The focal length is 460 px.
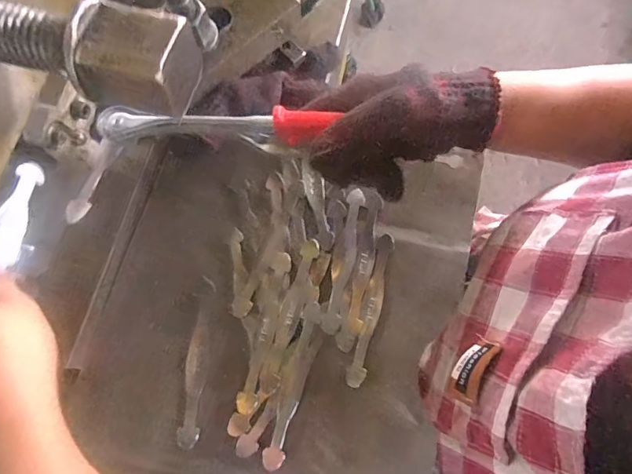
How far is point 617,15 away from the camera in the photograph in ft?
5.691

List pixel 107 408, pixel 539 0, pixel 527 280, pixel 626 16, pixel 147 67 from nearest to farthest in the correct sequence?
pixel 147 67, pixel 527 280, pixel 107 408, pixel 626 16, pixel 539 0

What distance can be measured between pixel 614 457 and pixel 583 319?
0.071 m

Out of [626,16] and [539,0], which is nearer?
[626,16]

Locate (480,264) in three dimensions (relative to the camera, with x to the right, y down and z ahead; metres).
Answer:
(0.123, 0.021, 0.332)

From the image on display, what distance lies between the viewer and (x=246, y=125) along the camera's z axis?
34.9 cm

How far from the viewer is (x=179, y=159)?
48.8 centimetres

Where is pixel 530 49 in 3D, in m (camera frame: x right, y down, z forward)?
(0.953, -0.833, 1.970)

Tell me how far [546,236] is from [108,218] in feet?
1.258

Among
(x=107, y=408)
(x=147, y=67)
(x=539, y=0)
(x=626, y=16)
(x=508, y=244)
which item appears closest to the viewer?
(x=147, y=67)

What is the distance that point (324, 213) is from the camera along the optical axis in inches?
18.48

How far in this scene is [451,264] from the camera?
440 millimetres

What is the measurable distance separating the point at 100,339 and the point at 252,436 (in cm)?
16.7

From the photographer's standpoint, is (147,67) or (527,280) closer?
(147,67)

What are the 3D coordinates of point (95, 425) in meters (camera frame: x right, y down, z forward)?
(-0.191, 0.165, 0.417)

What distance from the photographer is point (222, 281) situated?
0.450 m

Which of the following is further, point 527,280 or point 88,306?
point 88,306

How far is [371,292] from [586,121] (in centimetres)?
23.7

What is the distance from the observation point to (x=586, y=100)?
35.3 centimetres

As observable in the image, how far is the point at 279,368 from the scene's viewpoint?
429 millimetres

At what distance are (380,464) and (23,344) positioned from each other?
286 millimetres

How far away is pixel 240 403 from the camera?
0.425 m

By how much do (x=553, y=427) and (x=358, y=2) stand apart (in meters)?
1.547
